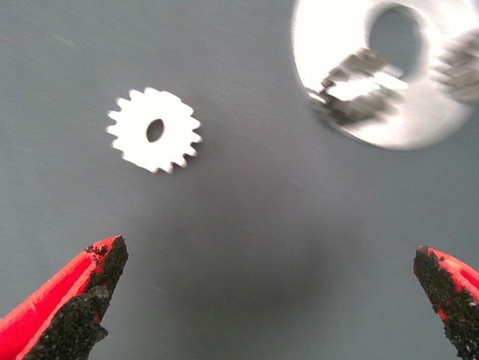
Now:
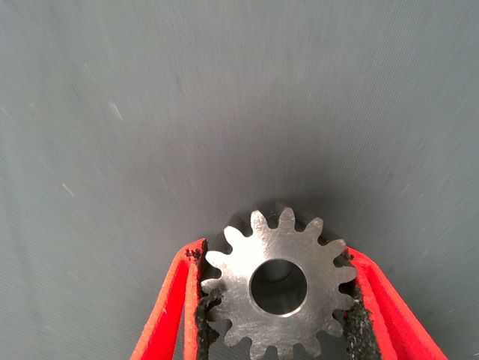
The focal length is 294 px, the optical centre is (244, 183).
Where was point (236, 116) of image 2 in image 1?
[135, 46]
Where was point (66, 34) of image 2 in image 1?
out of view
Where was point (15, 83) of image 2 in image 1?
out of view
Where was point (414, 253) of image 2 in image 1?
[243, 126]
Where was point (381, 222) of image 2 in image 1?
[224, 109]
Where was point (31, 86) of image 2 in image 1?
out of view
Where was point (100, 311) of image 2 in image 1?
[51, 171]
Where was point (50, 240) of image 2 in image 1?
[10, 126]
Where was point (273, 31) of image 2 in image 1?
out of view
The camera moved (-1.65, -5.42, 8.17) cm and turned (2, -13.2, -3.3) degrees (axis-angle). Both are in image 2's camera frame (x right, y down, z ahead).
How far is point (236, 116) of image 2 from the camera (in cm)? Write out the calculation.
Same point in image 1: (135, 46)
Lens distortion: small
With the camera's turn undone = (135, 46) rotated by (-2, 13.2, 3.3) degrees = (215, 61)
Disparity in y = 61 - 116 = -55 px
Pixels from centre = 61 - 183 = -122 px
Depth = (focal length · move down - pixels from centre · move ahead) / disparity = (294 · (-5.42) - (-122) · 8.17) / (-55) = (-1593.48 - (-996.74)) / (-55) = -596.74 / (-55) = 10.8 cm
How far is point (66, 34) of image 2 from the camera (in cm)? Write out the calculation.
Same point in image 1: out of view, so can't triangulate
Depth ≈ 10.7 cm
